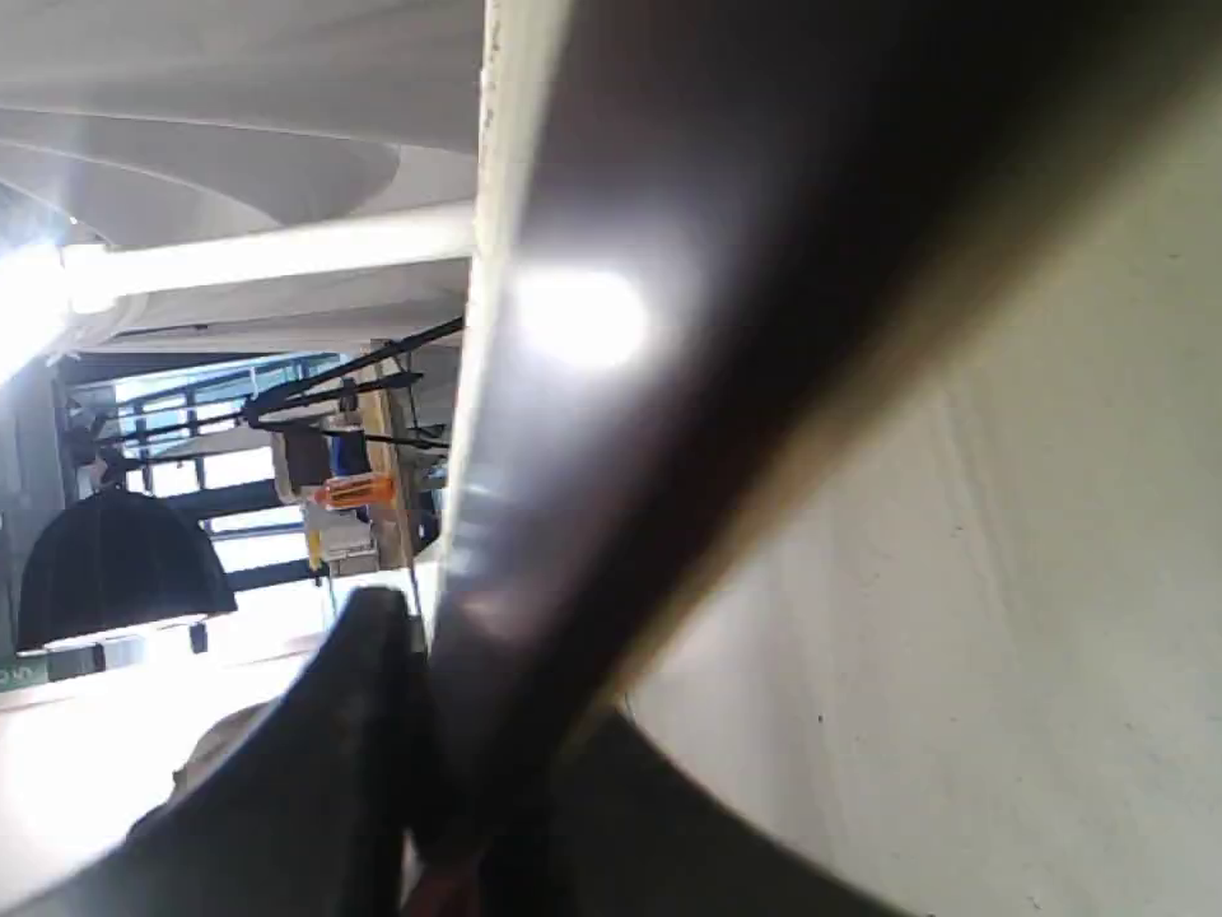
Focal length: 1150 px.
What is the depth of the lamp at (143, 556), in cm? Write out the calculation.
Actual span ≈ 62.6 cm
Opposite edges: (23, 582), (209, 543)
Span in pixels = √((209 − 23)² + (582 − 543)²) = 190 px
Distance from the camera = focal length × actual span / span in pixels = 1150 × 62.6 / 190 = 378.9 cm
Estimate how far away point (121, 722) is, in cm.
435.9
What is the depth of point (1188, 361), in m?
0.29
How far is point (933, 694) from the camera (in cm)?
45.3
